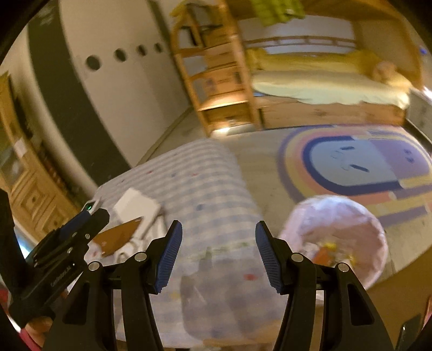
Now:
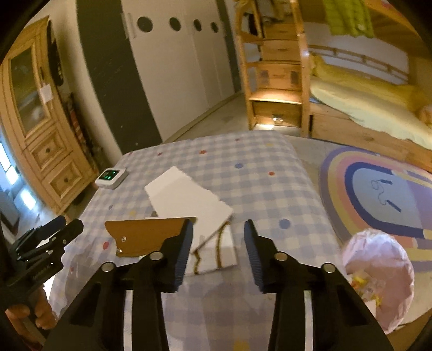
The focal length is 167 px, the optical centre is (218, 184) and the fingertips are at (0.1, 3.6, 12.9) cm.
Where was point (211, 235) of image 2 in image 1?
[150, 225]
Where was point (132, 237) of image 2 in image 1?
[110, 241]
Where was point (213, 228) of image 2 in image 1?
[150, 220]
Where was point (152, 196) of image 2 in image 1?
[120, 213]
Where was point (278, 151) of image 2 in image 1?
[203, 155]
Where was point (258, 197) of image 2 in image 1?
[184, 194]
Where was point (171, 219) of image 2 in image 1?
[129, 222]
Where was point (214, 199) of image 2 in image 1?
[151, 203]
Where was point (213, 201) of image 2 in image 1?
[152, 203]
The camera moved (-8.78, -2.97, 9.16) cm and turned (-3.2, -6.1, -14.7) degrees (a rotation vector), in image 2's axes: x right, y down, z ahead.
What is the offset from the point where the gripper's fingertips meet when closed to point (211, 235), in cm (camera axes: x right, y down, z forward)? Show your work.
In image 1: (150, 225)
Lens distortion: too large to triangulate
Depth by eye ≈ 17.7 cm
Right of the camera ≈ -0.7 cm
Down from the camera ≈ 5.7 cm
Offset = (right, down, depth) - fingertips = (-0.7, 5.7, 17.7) - (0.1, 3.6, 12.9) = (-0.8, 2.1, 4.8) cm
Is that point where the fingertips would close? no
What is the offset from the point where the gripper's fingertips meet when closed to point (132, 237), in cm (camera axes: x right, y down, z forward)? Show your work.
In image 1: (110, 241)
Lens distortion: noticeable, but triangulation still works here
With the camera's turn undone = (110, 241) rotated by (3.2, 6.1, 14.7) degrees = (126, 203)
Disparity in y = 203 - 237 = -34 px
Pixels from centre = 203 - 184 = 19 px
Depth = (focal length * move down - pixels from centre * move ahead) / disparity = (167 * (-2.97) - 19 * 9.16) / (-34) = (-495.99 - 174.04) / (-34) = -670.03 / (-34) = 19.7 cm
Right of the camera ≈ -11.6 cm
Down from the camera ≈ 7.3 cm
Offset = (right, down, depth) - fingertips = (-11.6, 7.3, 19.7) - (0.1, 3.6, 12.9) = (-11.7, 3.7, 6.8) cm
Is that point where the fingertips would close? no
